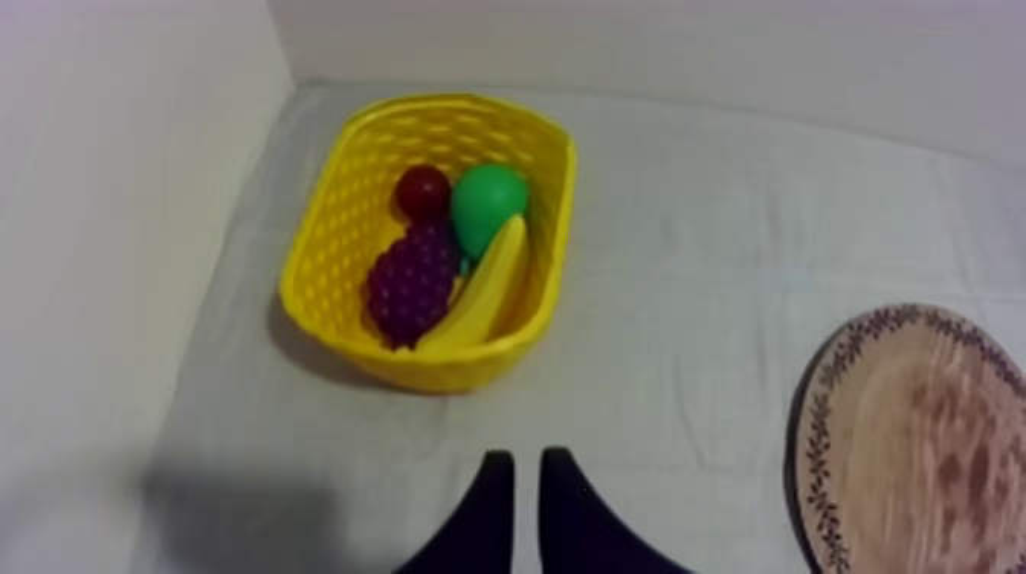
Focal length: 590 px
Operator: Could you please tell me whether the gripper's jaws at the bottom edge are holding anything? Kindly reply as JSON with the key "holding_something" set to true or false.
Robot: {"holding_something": false}
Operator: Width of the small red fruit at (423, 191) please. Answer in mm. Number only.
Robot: 48
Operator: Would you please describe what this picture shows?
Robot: A yellow basket holding toy-like fruit, including a banana and purple grapes, sits on a pale cloth next to a round board with a patterned rim, with dark gripper jaws at the bottom edge.
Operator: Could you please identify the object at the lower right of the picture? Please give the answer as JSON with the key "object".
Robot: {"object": "round wooden-looking board or plate with a dark leafy pattern around its rim"}
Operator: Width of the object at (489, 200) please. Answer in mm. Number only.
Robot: 72
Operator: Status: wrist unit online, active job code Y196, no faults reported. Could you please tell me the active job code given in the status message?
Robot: The active job code is Y196.
